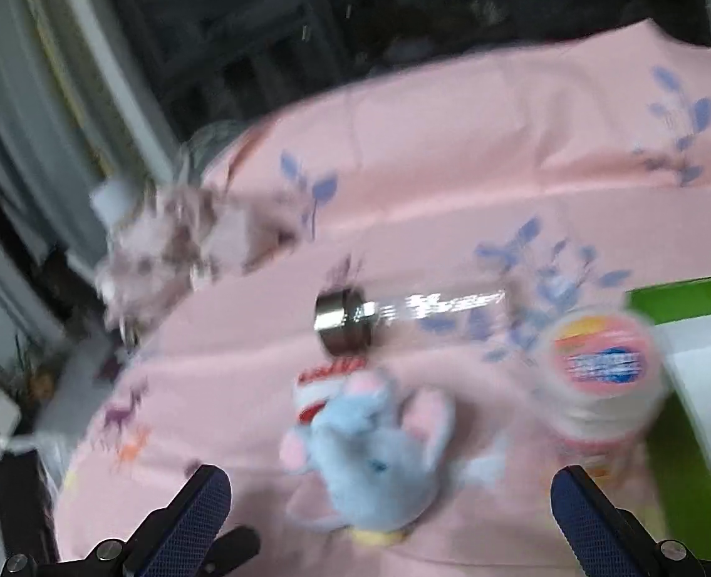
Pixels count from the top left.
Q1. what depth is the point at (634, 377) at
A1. 12.5 centimeters.

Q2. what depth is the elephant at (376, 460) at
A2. 19.9 centimeters.

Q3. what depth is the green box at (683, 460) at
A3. 12.4 centimeters.

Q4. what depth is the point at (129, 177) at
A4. 108.7 centimeters.

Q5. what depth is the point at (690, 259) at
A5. 28.6 centimeters.

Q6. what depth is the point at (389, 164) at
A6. 55.6 centimeters.

